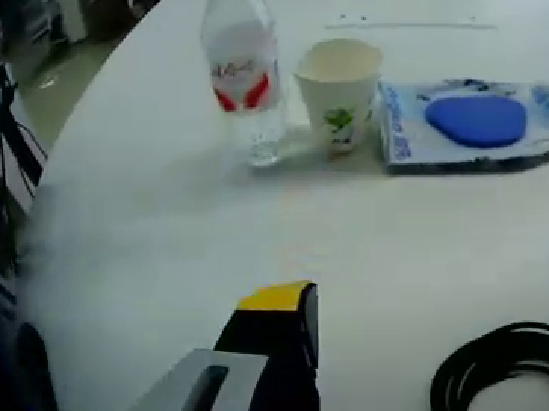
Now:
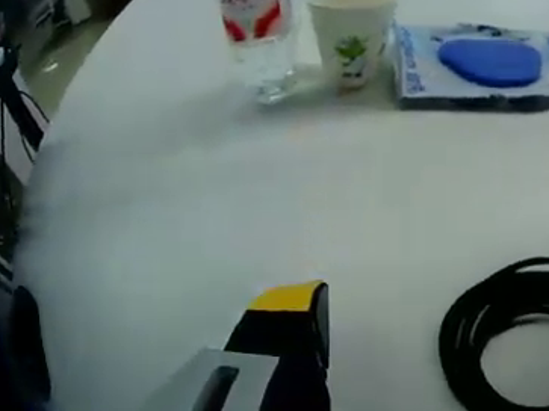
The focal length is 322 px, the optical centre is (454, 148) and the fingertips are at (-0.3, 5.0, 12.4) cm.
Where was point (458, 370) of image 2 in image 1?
out of view
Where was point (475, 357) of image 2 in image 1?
[463, 409]
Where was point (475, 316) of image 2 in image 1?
[463, 373]
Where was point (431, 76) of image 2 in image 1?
[418, 138]
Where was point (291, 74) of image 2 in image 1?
[282, 137]
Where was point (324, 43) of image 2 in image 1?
[313, 111]
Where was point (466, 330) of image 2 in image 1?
[454, 386]
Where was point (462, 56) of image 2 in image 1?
[448, 117]
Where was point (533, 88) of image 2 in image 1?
[517, 147]
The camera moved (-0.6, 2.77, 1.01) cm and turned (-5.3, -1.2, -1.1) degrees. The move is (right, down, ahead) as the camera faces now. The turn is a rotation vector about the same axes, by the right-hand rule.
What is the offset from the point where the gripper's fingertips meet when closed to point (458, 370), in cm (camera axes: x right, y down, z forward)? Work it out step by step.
Same point in image 1: out of view, so can't triangulate
Depth by eye ≈ 13.5 cm
Right of the camera ≈ 0.2 cm
Down from the camera ≈ 11.2 cm
Offset = (right, down, depth) - fingertips = (0.2, 11.2, 13.5) - (-0.3, 5.0, 12.4) = (0.5, 6.2, 1.1) cm
Would the fingertips close on that exact spot? no
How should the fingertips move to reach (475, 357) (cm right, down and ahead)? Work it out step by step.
Same point in image 1: (463, 409)
Lens distortion: too large to triangulate
Depth by eye ≈ 14.1 cm
Right of the camera ≈ 1.1 cm
Down from the camera ≈ 10.8 cm
Offset = (right, down, depth) - fingertips = (1.1, 10.8, 14.1) - (-0.3, 5.0, 12.4) = (1.4, 5.8, 1.7) cm
Would the fingertips close on that exact spot? no
